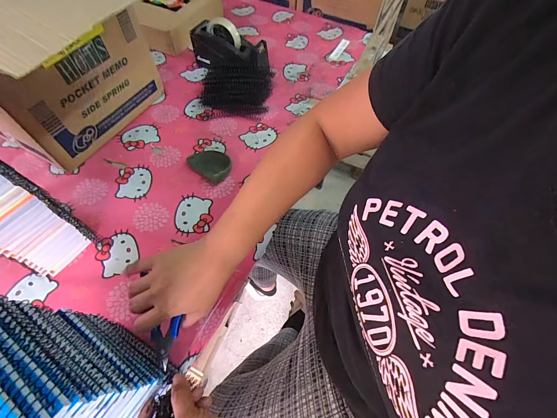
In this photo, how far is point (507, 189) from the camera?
167 millimetres

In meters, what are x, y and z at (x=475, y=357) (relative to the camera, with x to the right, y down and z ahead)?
(0.121, 0.091, 0.166)

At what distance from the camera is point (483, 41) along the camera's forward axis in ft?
0.595

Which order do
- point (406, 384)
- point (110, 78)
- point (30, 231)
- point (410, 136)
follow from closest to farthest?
point (406, 384) → point (410, 136) → point (30, 231) → point (110, 78)

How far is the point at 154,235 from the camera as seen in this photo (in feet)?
1.650

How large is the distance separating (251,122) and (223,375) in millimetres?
890

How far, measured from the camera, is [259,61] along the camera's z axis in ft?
2.200

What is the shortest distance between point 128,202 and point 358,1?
893 millimetres

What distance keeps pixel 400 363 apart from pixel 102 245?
504 millimetres

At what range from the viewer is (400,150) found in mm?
249

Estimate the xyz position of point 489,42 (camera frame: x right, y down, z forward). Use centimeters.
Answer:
(14.1, -11.1, 17.9)

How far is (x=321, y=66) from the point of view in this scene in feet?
2.576

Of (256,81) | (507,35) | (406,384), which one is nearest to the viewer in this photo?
(507,35)

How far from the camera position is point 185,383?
11.79 inches

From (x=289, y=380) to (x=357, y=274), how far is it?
291mm

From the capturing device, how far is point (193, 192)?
55.3cm

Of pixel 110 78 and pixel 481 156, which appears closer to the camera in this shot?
pixel 481 156

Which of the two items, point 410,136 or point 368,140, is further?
point 368,140

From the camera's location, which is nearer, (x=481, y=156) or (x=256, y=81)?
(x=481, y=156)

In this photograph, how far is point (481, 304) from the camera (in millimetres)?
175

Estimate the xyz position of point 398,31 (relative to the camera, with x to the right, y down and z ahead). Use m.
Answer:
(0.814, -1.205, 1.817)

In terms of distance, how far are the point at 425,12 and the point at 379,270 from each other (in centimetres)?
212.2

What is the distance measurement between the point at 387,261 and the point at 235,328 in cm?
98.4
